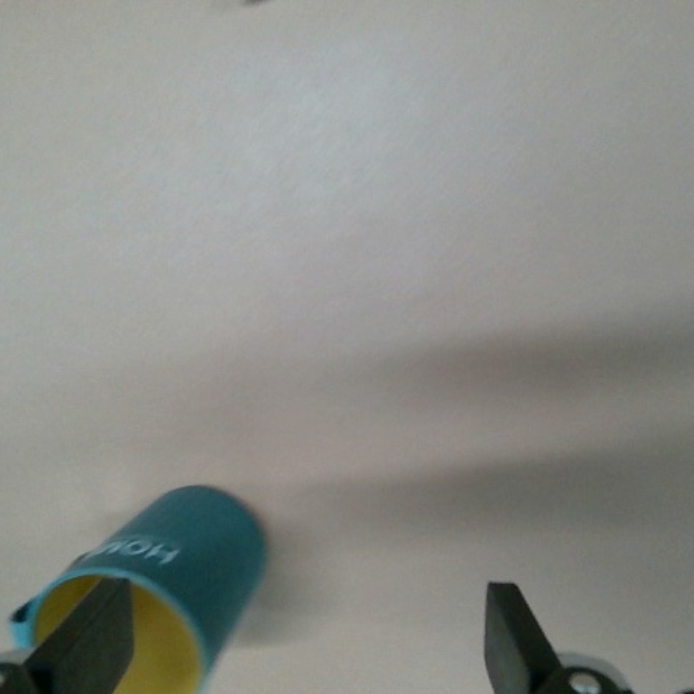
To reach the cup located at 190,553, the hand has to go left.
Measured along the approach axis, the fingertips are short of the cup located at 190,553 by 10.3 cm.
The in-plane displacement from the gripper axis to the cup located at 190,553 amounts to 6.2 cm left and 3.2 cm down.
